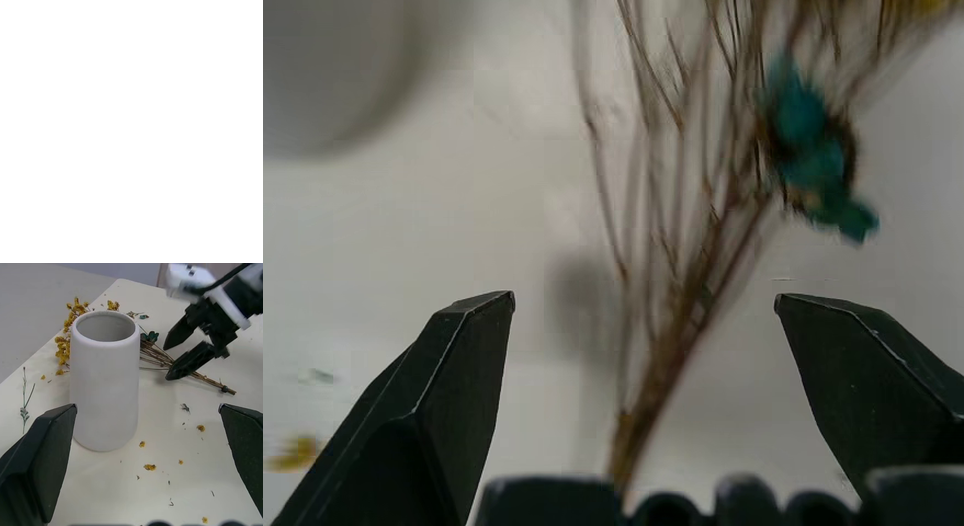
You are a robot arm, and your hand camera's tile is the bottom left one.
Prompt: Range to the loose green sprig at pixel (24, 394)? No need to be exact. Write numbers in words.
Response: Twenty-nine centimetres.

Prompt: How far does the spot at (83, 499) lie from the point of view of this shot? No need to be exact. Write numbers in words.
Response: Twenty-one centimetres.

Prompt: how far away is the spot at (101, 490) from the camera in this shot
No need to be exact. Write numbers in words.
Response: Twenty-two centimetres.

